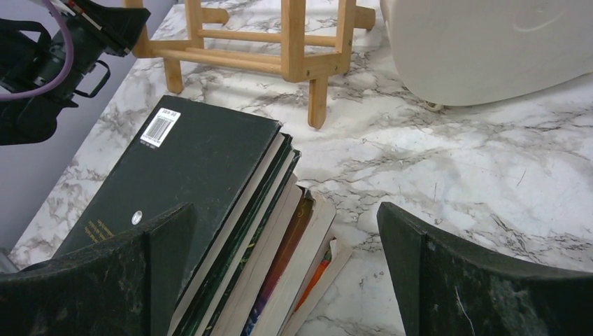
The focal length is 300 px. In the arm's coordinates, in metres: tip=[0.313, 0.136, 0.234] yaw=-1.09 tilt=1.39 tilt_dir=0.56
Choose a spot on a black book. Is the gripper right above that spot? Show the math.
Black book: pixel (204, 150)
Going straight down, the gripper lands at: (373, 276)
Offset right in the image: about -0.062 m
Offset up in the image: about 0.054 m
Image right, in the arm's axes = (cos(yaw), sin(yaw)) = (cos(-1.09), sin(-1.09)) = (0.462, -0.887)
Image up, in the arm's axes = (-sin(yaw), cos(yaw)) = (0.887, 0.462)
Move = offset right * image right + offset up * image up = -0.062 * (0.462, -0.887) + 0.054 * (0.887, 0.462) = (0.019, 0.080) m
Target = tip + move = (0.313, 0.136) + (0.019, 0.080) = (0.332, 0.216) m
Distance to move = sqrt(0.019^2 + 0.080^2) = 0.082 m
Lined up (within 0.02 m)? 0.082 >= 0.02, so no
